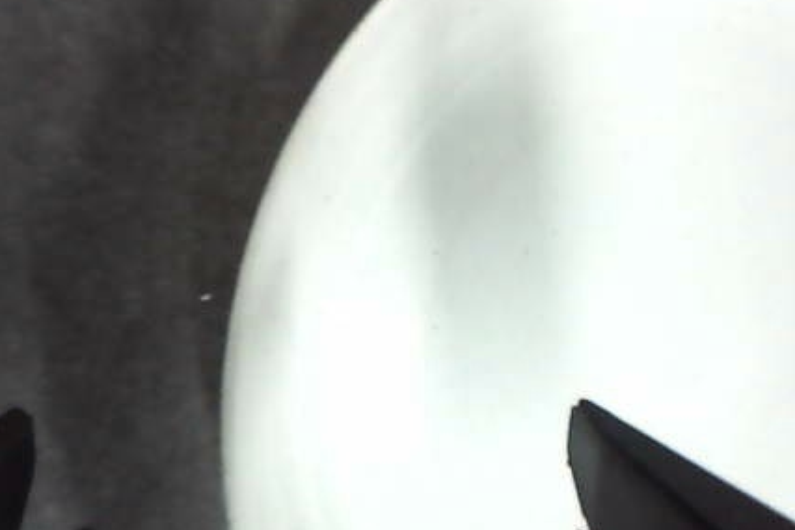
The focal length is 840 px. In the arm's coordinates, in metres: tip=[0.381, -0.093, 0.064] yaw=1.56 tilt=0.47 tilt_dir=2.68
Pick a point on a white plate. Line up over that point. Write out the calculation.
White plate: pixel (581, 170)
Where the gripper would land: (285, 408)
Error right in the picture ~ 0.066 m
Error up in the picture ~ 0.044 m
Picture right, in the arm's axes = (cos(yaw), sin(yaw)) = (cos(1.56), sin(1.56)) = (0.011, 1.000)
Picture up, in the arm's axes = (-sin(yaw), cos(yaw)) = (-1.000, 0.011)
Move = error right * picture right + error up * picture up = 0.066 * (0.011, 1.000) + 0.044 * (-1.000, 0.011) = (-0.043, 0.066) m
Target = tip + move = (0.381, -0.093) + (-0.043, 0.066) = (0.338, -0.027) m
Distance to move = sqrt((-0.043)**2 + 0.066**2) = 0.079 m
Lined up to begin with (within 0.02 m)? 0.079 >= 0.02, so no
